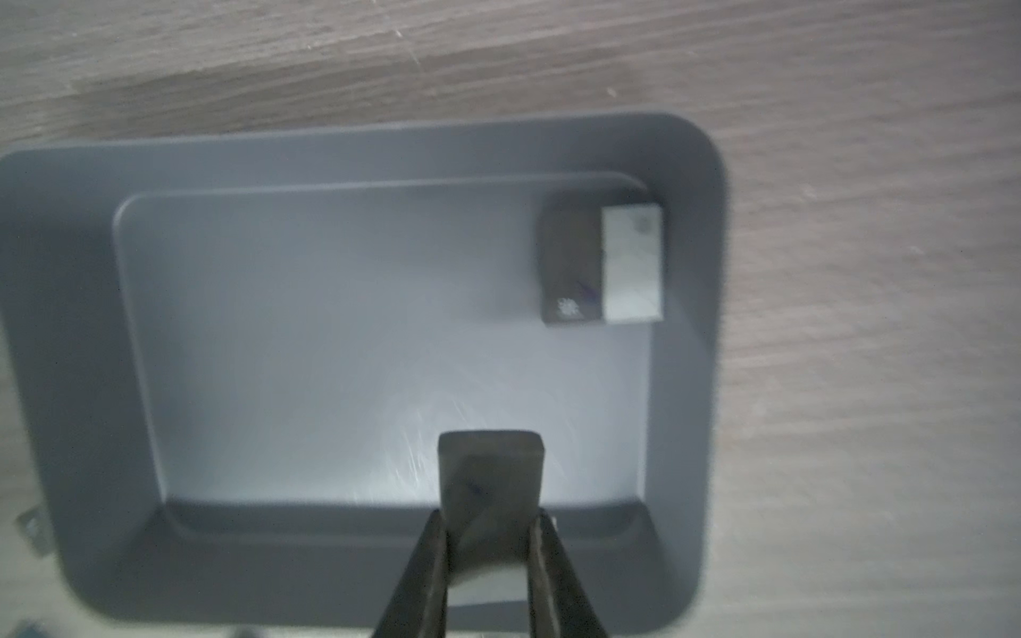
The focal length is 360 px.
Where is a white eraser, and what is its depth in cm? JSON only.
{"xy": [632, 262], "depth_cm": 15.0}
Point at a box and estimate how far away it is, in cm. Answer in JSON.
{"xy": [82, 386], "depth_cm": 15.6}
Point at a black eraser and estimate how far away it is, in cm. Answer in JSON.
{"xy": [572, 260], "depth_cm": 15.1}
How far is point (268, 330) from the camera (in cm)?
17.5
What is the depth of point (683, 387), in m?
0.149
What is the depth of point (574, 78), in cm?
15.2
